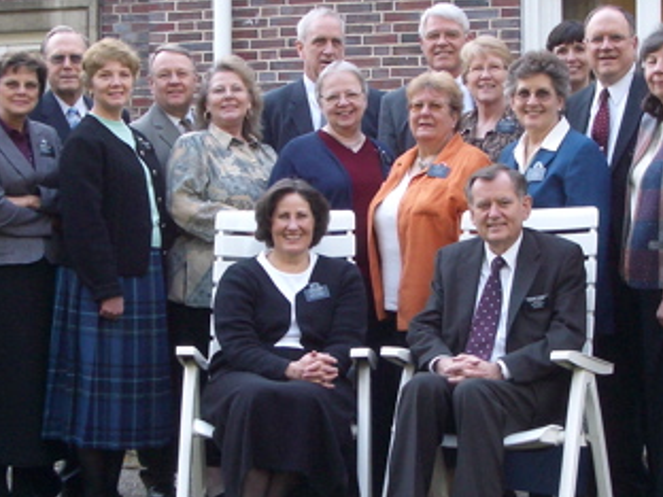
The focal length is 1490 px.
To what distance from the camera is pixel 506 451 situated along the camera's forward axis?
519 cm

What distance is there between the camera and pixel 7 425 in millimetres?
6170

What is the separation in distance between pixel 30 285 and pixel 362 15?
3.44 meters

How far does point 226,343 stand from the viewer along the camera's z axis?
18.2ft

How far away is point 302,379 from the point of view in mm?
5394

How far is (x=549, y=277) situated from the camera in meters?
5.34

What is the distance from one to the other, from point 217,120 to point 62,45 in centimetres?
95

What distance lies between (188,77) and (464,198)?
1.57 meters

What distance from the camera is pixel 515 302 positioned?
5.36 metres

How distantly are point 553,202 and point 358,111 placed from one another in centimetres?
90

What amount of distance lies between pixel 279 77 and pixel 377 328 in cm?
339

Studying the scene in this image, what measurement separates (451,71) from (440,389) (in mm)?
1967

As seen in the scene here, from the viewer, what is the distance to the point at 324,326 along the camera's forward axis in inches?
222

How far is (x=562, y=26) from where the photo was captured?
666cm

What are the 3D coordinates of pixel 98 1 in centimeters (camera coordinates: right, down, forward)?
(-163, -174, 1054)

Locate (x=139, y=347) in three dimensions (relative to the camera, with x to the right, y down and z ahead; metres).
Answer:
(-0.79, 0.41, 6.16)

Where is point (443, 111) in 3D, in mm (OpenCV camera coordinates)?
(430, -528, 5751)

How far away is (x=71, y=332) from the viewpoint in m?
6.18
